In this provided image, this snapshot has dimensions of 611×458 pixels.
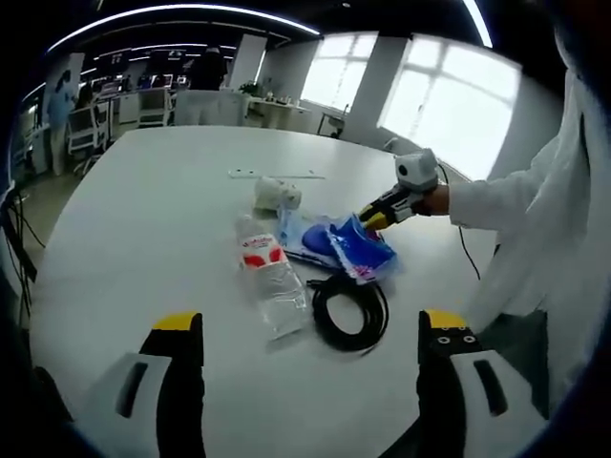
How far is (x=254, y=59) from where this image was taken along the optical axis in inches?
157.16

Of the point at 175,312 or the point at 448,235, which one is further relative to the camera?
the point at 448,235

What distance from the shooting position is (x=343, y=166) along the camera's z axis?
2.552 ft

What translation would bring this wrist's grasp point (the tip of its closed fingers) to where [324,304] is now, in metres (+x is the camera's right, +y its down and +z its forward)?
(0.019, 0.047, 0.112)

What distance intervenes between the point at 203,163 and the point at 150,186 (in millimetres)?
176

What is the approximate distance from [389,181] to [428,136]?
1934 mm

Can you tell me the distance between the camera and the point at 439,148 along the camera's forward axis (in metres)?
1.976

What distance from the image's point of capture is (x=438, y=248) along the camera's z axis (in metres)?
0.482

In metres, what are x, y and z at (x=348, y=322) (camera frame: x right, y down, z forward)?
(0.050, 0.126, 0.238)

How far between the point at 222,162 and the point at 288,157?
24.6 cm

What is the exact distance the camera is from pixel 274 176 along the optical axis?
52.1 centimetres

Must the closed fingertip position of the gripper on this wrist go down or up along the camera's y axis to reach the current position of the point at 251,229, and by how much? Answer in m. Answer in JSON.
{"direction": "up", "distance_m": 0.046}

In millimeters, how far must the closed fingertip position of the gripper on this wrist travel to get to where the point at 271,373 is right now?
113

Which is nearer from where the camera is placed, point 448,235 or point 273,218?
point 273,218

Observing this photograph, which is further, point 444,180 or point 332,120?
point 332,120

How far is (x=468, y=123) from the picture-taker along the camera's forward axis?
1.572 m

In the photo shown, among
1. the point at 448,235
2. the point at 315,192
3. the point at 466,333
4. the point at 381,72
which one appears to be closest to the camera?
the point at 466,333

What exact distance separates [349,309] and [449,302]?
0.238 m

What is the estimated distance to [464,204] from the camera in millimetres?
307

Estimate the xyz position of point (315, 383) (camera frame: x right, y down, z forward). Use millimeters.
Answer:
(5, 165, 165)

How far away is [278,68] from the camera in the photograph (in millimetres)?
4551

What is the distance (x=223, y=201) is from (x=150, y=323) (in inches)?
10.52

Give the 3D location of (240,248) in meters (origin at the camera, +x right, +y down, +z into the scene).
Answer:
(-0.086, 0.027, 0.232)

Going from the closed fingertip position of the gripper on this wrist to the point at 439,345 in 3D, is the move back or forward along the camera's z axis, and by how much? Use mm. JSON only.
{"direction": "back", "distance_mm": 60}

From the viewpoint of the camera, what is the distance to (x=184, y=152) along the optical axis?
50.4cm

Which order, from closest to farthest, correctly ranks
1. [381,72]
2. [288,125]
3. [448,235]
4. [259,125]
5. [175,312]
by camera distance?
[175,312], [448,235], [381,72], [288,125], [259,125]
